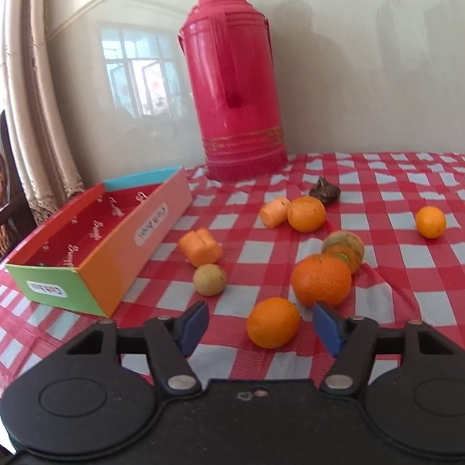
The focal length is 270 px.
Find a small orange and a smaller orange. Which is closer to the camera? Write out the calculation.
Small orange: pixel (272, 322), depth ≈ 15.6 cm
Smaller orange: pixel (306, 212), depth ≈ 25.4 cm
Depths: 15.6 < 25.4
Answer: small orange
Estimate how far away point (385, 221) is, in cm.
26.7
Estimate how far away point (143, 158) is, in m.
0.61
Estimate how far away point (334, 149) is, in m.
0.52
